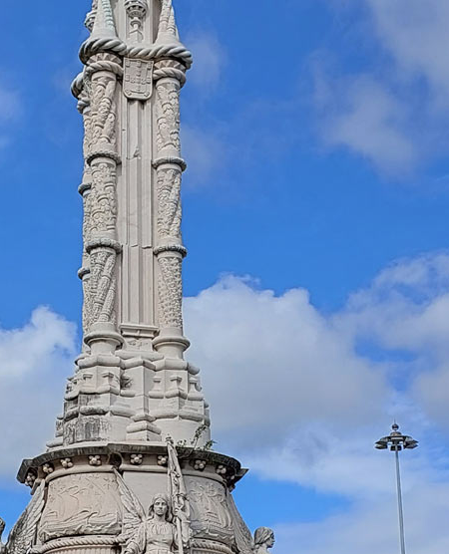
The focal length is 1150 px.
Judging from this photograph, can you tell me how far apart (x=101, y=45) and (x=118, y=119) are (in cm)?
151

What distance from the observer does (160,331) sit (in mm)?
21516

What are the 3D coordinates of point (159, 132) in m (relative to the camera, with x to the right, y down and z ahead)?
(-1.31, -2.89, 22.94)

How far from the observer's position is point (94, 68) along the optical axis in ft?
75.0

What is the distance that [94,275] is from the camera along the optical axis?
2148 centimetres

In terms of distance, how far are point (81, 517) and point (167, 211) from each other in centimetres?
652

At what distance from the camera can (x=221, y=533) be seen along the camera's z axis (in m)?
19.1

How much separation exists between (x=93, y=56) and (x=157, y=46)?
4.40 ft

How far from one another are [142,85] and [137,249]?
351 centimetres

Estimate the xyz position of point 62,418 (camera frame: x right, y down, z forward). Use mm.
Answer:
(-2918, 2560, 20397)

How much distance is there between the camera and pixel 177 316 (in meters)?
21.6

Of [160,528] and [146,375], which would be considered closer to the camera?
[160,528]

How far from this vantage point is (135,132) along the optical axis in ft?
75.6

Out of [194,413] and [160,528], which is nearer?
[160,528]

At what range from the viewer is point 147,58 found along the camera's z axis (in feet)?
76.5

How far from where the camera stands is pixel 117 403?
20220mm

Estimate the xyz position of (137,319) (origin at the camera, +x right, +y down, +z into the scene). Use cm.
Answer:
(-166, 80, 2167)

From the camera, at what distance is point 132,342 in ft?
70.5

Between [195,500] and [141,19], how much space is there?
10235 millimetres

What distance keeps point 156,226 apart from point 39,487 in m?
5.61
